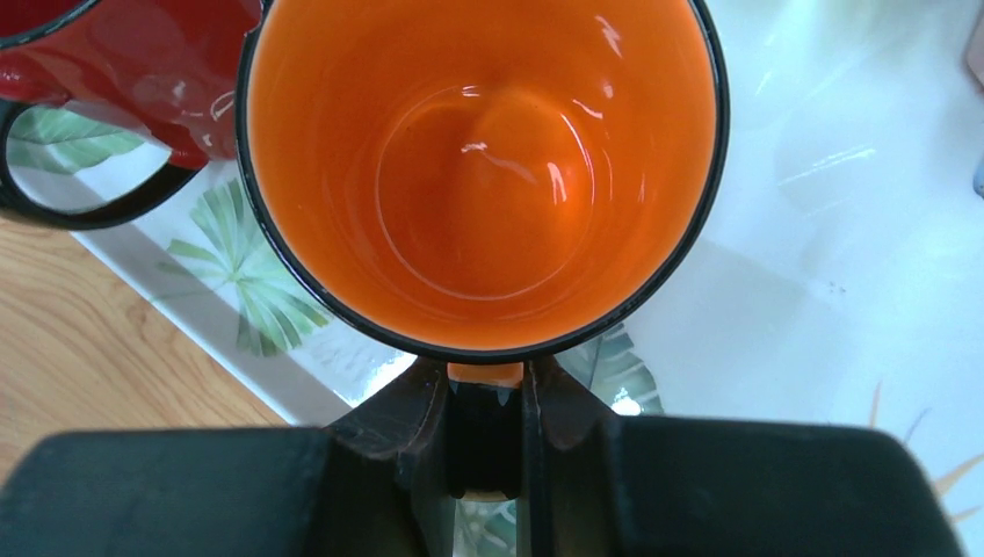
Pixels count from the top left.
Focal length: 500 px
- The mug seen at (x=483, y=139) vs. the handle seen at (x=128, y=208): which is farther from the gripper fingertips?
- the handle
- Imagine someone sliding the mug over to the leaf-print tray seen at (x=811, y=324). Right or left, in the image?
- right
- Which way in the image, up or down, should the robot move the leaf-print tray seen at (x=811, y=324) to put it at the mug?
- up
